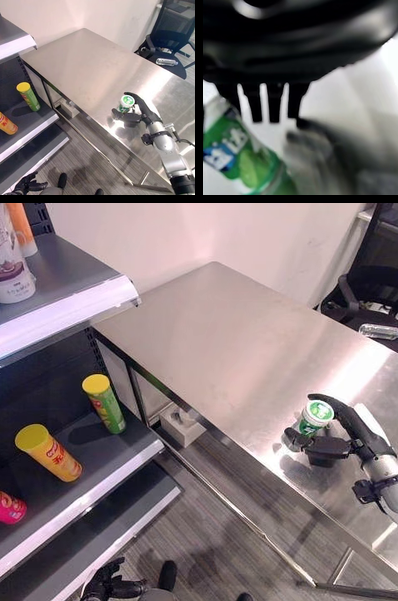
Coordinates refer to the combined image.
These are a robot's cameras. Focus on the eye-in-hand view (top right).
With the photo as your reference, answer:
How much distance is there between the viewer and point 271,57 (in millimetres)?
65

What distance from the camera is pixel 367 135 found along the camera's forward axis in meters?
0.21

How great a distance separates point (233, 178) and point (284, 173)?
0.05m

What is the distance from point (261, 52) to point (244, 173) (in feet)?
0.33

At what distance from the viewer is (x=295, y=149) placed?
20.6cm

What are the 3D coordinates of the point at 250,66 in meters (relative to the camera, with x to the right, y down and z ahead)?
(-0.022, -0.014, 0.070)

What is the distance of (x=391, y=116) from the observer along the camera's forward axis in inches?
8.39

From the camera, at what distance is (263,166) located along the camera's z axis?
0.420 ft

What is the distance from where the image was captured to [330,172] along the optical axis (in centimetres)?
19.7

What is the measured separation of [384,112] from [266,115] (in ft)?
0.49

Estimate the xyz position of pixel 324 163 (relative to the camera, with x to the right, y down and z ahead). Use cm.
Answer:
(3.0, 8.2, 20.0)

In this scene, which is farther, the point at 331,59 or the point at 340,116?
the point at 340,116

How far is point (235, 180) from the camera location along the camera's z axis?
0.12 metres

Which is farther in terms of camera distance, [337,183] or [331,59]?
[337,183]

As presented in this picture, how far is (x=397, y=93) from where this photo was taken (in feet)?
0.72

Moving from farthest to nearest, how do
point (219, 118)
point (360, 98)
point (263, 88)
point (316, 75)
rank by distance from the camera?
1. point (360, 98)
2. point (263, 88)
3. point (219, 118)
4. point (316, 75)

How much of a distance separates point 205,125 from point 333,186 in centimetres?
16.1
